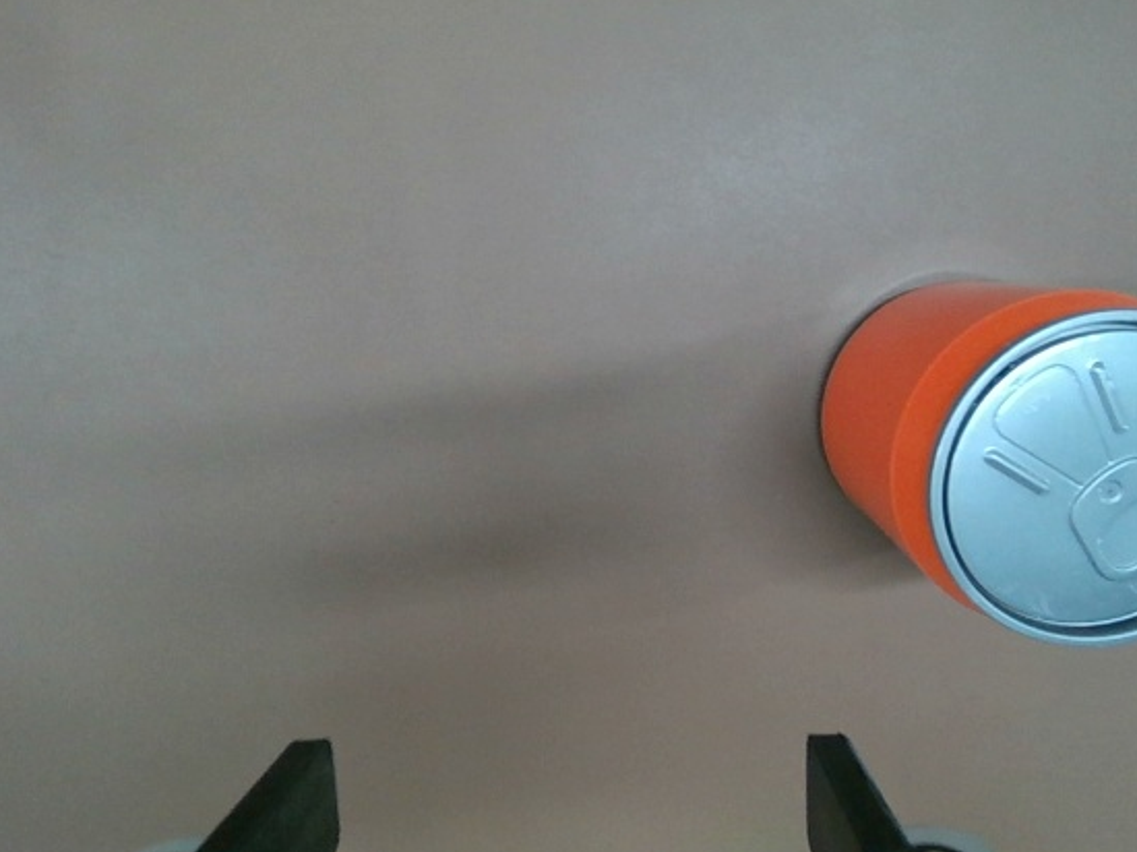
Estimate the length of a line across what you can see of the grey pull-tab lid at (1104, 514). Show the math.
Real size ≈ 16.2 cm
Endpoints: (1104, 313), (1104, 642)
Size in pixels = 642 - 313 = 329 px
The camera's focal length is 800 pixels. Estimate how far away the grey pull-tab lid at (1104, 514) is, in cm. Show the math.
Depth = focal length × real size / size in pixels = 800 × 16.2 / 329 = 39.4 cm
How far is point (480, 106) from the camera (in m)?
0.533
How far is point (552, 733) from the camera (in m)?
0.641
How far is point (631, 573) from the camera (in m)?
0.608
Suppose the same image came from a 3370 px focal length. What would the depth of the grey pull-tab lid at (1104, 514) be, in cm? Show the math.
Depth = focal length × real size / size in pixels = 3370 × 16.2 / 329 = 165.9 cm
